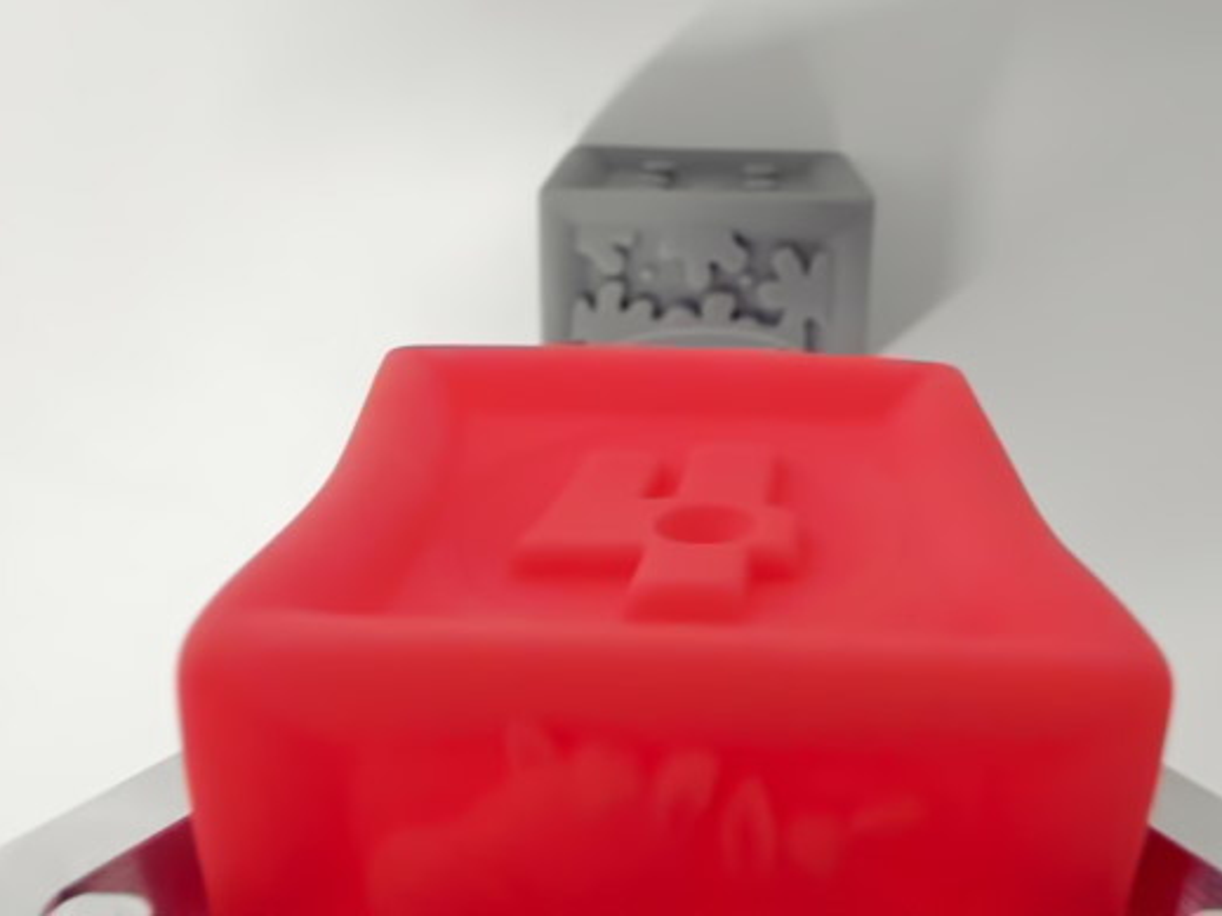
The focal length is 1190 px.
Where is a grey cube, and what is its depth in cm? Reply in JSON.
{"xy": [667, 246], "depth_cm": 19.7}
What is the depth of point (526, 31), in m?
0.24
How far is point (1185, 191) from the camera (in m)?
0.24
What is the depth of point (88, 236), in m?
0.25
